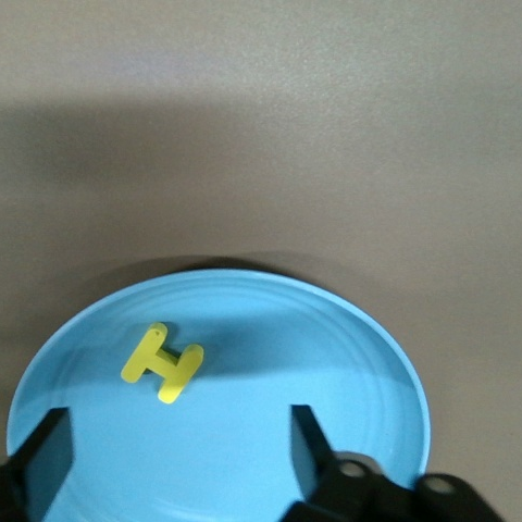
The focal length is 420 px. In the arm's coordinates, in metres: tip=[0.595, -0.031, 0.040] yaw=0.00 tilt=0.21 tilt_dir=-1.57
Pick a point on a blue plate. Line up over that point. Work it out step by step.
Blue plate: pixel (204, 456)
Going straight down, the gripper lands at: (184, 369)
Error right in the image ≈ 0.009 m
Error up in the image ≈ -0.059 m
Image right, in the arm's axes = (cos(yaw), sin(yaw)) = (cos(0.00), sin(0.00)) = (1.000, 0.000)
Image up, in the arm's axes = (-sin(yaw), cos(yaw)) = (0.000, 1.000)
Move = error right × image right + error up × image up = 0.009 × (1.000, 0.000) + (-0.059) × (0.000, 1.000) = (0.009, -0.059) m
Goal = tip + move = (0.595, -0.031) + (0.009, -0.059) = (0.604, -0.090) m
Distance to move = √(0.009² + (-0.059)²) = 0.060 m
Lined up already (within 0.02 m)? 0.060 ≥ 0.02, so no
